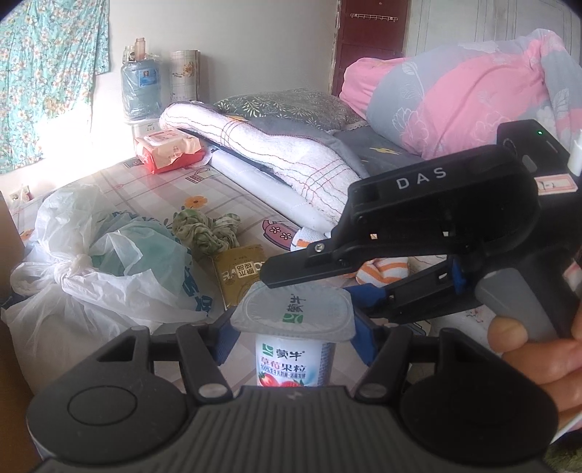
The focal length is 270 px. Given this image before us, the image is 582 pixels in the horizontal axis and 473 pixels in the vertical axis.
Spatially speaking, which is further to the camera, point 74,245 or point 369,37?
point 369,37

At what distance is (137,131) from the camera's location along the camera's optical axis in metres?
1.35

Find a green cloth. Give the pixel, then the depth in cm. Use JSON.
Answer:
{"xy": [204, 229], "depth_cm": 26.9}

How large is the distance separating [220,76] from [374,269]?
212.7 cm

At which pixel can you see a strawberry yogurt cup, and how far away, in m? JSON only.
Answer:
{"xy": [293, 349], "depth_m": 0.118}

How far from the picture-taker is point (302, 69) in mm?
2281

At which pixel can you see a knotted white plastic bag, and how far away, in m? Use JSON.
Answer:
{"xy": [109, 262], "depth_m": 0.176}

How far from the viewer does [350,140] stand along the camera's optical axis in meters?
0.60

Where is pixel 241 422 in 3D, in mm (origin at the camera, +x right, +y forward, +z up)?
(-11, 49, -37)

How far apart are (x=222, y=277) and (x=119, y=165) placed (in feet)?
1.58

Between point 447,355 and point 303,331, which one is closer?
point 447,355

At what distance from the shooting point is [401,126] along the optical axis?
1.850ft

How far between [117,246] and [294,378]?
0.528ft

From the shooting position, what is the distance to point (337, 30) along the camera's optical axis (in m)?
2.22

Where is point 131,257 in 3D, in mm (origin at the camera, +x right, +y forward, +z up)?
(-127, 183, -7)

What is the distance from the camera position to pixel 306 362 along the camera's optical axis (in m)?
0.12

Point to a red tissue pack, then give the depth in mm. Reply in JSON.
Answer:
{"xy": [167, 149], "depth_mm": 454}

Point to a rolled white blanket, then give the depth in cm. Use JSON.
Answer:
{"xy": [291, 160], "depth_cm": 41.2}

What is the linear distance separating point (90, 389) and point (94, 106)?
6.415 feet

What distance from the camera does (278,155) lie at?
0.42 metres

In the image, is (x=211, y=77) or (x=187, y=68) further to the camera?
(x=211, y=77)

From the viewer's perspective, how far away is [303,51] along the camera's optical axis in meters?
2.15
